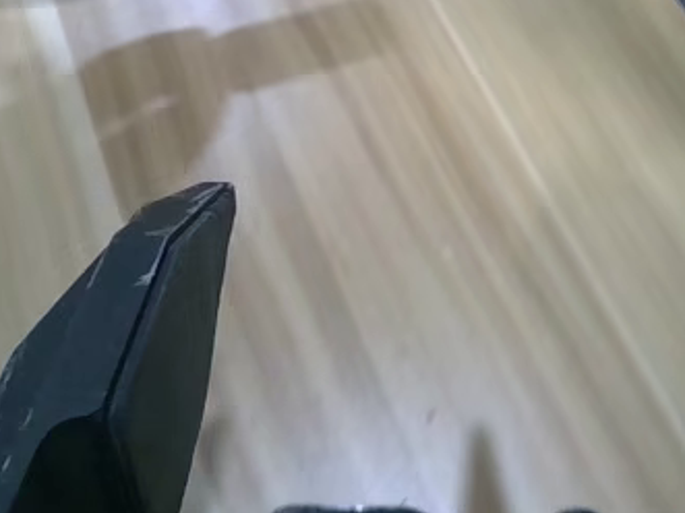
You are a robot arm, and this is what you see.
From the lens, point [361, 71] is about 304 mm away.
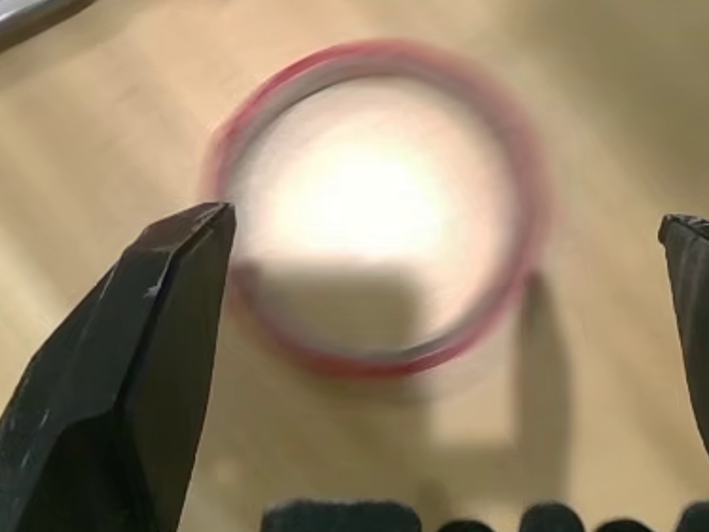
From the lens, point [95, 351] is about 85 mm away.
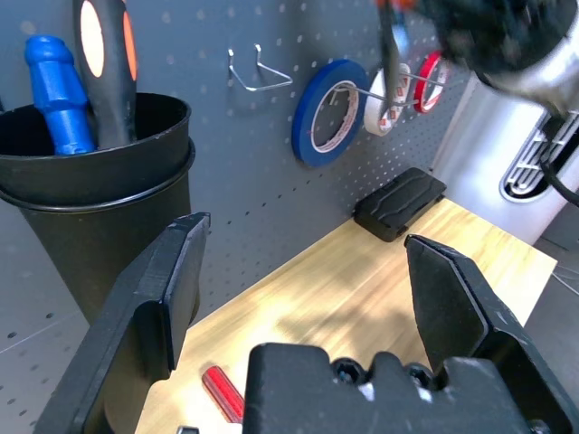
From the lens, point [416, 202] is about 609 mm away.
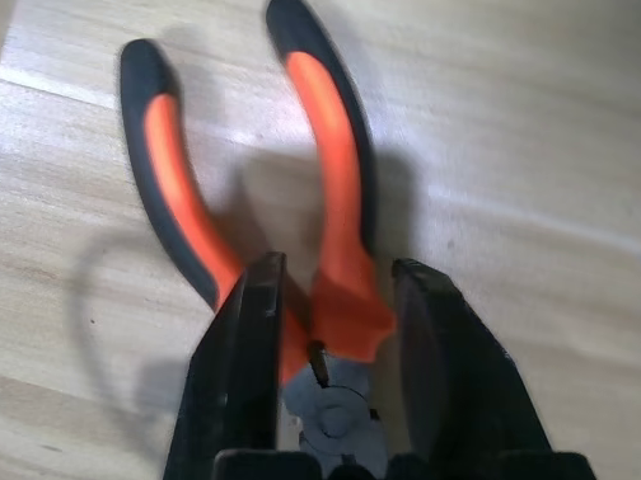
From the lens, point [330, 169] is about 128 mm away.
